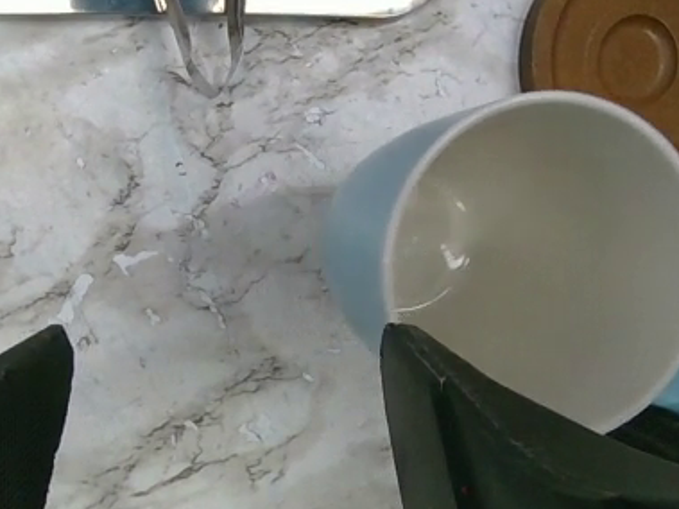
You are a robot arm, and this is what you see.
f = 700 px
### For my depth test, please say which of the point at x=645, y=248 and the cup located at x=541, y=246 is the farther object.
cup located at x=541, y=246

### Of the two, the point at x=233, y=371 and the point at x=430, y=300, which one is farther back?
point at x=233, y=371

### Determine the distance from the point at x=645, y=248 to the cup located at x=541, y=246. In centimeters, please. Leave out the unit.
3.7

